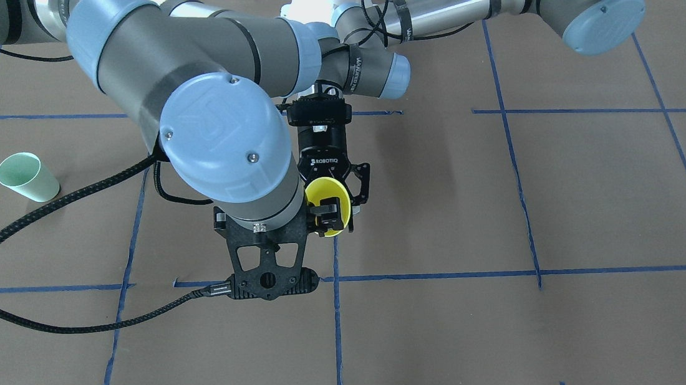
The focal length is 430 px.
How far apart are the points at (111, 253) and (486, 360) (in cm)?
74.4
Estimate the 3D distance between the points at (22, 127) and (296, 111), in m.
0.75
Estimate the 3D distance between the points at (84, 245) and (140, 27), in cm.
69.1
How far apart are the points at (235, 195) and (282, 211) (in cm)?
7.5
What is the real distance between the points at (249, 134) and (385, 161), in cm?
70.2
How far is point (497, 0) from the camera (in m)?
0.79
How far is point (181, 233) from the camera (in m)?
0.86
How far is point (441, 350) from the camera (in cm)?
78.8
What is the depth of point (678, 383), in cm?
78.0
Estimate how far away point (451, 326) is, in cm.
80.9
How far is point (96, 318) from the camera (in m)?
0.78
